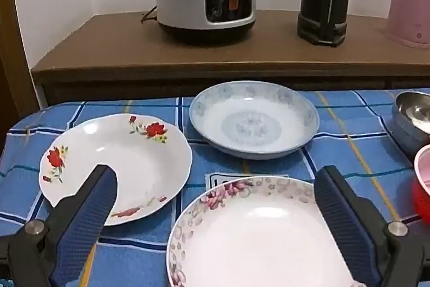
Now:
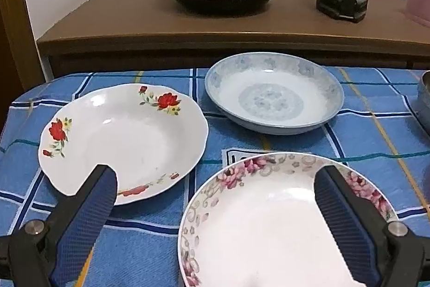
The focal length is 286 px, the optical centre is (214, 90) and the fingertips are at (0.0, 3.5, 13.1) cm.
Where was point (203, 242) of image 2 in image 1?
[189, 256]
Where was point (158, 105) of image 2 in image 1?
[147, 134]
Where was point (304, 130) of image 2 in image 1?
[282, 154]
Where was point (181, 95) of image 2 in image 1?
[167, 125]
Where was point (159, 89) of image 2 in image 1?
[147, 119]
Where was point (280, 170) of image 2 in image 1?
[257, 192]
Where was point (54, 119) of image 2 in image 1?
[51, 147]
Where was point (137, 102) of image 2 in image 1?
[127, 131]
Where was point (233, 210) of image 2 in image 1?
[216, 228]
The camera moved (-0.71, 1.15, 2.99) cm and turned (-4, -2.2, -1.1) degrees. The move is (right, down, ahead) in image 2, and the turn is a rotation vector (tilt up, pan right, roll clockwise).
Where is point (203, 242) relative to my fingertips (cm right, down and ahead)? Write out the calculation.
In image 1: (189, 256)
Lens distortion: too large to triangulate
Estimated depth: about 19.5 cm
Right of the camera: about -0.8 cm
Down from the camera: about 11.4 cm
From the fingertips = (right, down, depth) - fingertips = (-0.8, 11.4, 19.5) - (0.0, 3.5, 13.1) = (-0.8, 7.9, 6.4) cm
Between the fingers? no
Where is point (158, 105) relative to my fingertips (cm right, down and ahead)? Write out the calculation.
In image 1: (147, 134)
Lens distortion: small
Without the rotation = (147, 134) rotated by (4, 2.2, 1.1) degrees = (158, 112)
Shift in y = 112 - 105 = 7 px, too small to triangulate
Estimated depth: about 33.4 cm
Right of the camera = (x - centre x) * depth / focal length = (158 - 214) * 33.4 / 286 = -6.5 cm
Down from the camera = (y - centre y) * depth / focal length = (105 - 90) * 33.4 / 286 = 1.8 cm
From the fingertips = (right, down, depth) - fingertips = (-6.5, 1.8, 33.4) - (0.0, 3.5, 13.1) = (-6.5, -1.7, 20.3) cm
Between the fingers? no
